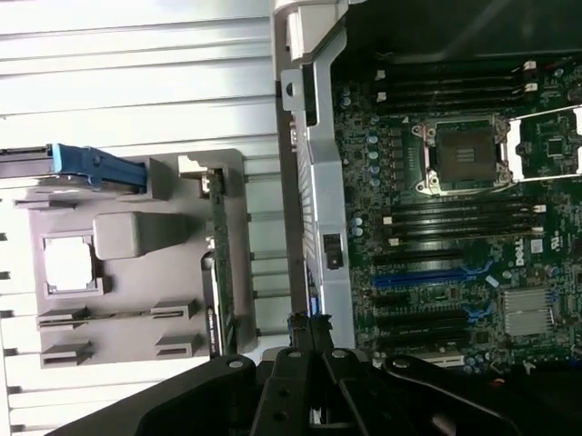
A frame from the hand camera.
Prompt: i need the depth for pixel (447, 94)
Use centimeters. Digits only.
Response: 34.9

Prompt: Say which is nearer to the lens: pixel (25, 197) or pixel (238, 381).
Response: pixel (238, 381)

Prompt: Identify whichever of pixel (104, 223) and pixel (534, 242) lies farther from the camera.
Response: pixel (534, 242)

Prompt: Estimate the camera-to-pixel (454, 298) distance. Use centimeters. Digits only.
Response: 35.6

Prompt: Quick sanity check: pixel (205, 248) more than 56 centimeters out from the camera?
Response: no

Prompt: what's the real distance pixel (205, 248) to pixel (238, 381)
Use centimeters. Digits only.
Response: 27.8

